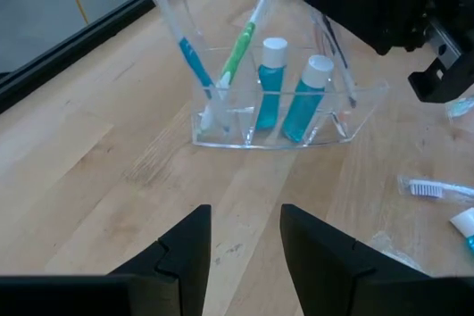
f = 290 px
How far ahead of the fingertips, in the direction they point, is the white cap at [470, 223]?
13 centimeters
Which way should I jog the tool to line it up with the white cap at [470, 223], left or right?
right
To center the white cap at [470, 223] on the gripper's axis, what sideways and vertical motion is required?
22 centimeters to the right, 8 centimeters down
